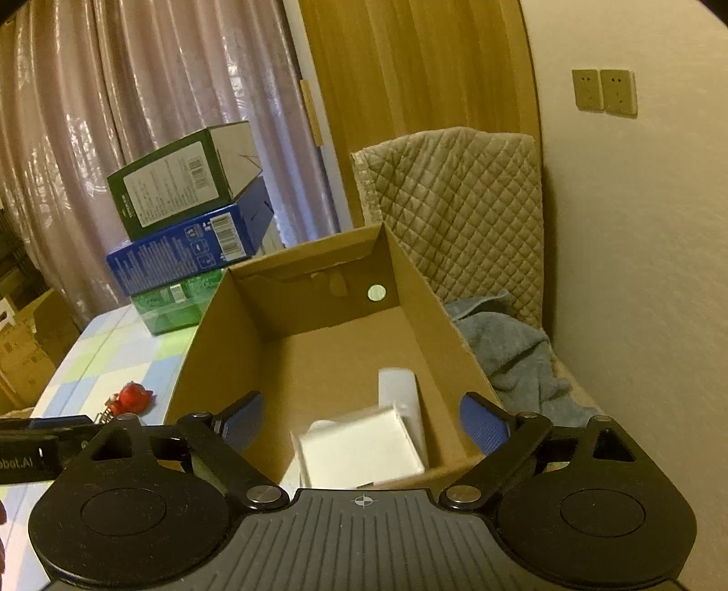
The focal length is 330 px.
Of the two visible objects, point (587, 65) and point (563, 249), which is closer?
point (587, 65)

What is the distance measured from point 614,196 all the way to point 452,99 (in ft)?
1.29

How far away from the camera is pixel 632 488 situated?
1.83 inches

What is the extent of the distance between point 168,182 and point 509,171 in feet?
2.16

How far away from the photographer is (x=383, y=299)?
47.8cm

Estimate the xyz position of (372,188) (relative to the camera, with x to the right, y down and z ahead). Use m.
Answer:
(0.018, -0.245, 0.632)

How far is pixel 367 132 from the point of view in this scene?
628 millimetres

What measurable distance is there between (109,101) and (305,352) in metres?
1.57

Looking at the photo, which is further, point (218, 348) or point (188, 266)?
point (188, 266)

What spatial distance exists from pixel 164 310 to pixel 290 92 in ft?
3.76

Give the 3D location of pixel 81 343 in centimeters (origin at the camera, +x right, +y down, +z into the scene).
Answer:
(-71.0, 7.3, 64.0)

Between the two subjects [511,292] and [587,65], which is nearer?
[587,65]

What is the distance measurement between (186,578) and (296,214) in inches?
64.60

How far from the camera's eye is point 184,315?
22.06 inches

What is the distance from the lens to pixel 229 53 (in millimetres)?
1032

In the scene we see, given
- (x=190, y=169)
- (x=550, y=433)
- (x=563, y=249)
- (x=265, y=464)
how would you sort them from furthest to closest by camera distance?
(x=563, y=249) > (x=190, y=169) > (x=265, y=464) > (x=550, y=433)

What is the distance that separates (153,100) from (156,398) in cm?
140.5

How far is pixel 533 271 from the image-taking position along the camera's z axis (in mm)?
754

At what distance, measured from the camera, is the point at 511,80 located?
592 millimetres

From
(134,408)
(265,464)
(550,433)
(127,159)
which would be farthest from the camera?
(127,159)

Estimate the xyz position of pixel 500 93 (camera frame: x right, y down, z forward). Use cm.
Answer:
(31.1, -50.2, 60.9)

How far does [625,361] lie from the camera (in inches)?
23.53

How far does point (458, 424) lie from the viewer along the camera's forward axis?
29.4 cm
